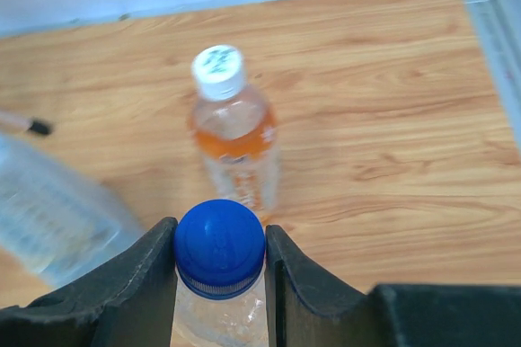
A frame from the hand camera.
Cropping in from just one edge, from which edge, bottom or top, would the white cap at <218, 67> survive longer than the blue cap at <219, 247>?
bottom
If a waterline drawn on the image rose steadily from its bottom edge, which of the blue cap at <219, 247> or the white cap at <218, 67> would it reach first?
the blue cap
